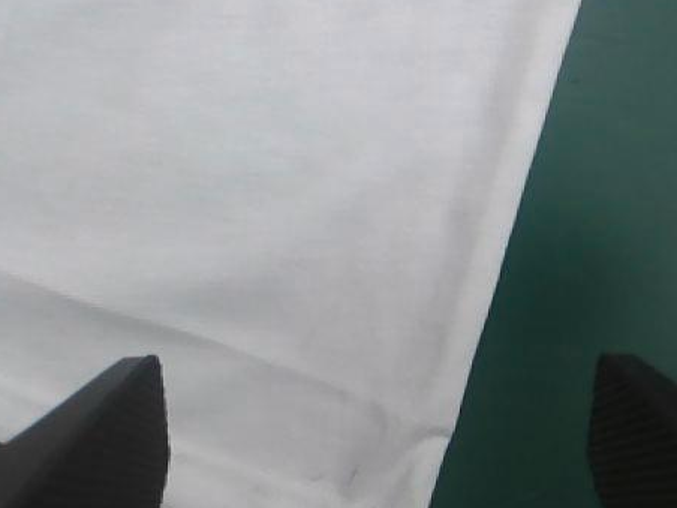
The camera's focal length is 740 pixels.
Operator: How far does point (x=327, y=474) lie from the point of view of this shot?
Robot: Around 227 mm.
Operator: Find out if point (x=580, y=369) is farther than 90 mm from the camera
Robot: yes
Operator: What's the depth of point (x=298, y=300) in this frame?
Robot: It's roughly 220 mm from the lens.
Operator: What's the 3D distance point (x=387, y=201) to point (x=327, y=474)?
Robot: Best guess: 85 mm.
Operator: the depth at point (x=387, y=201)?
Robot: Depth: 207 mm.
